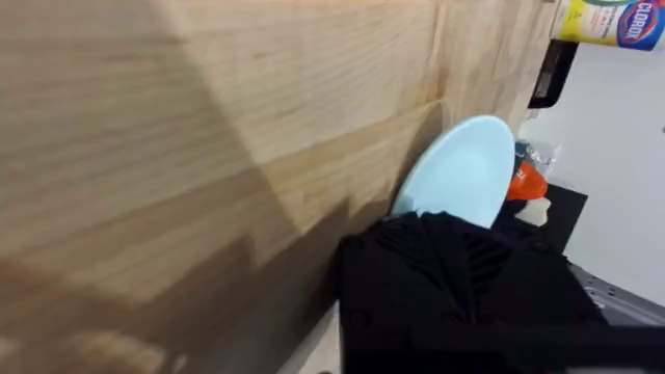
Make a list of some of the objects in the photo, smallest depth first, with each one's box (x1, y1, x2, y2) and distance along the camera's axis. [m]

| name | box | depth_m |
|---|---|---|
| orange object | [507, 161, 548, 201] | 0.868 |
| clear plastic bag | [517, 139, 561, 179] | 2.151 |

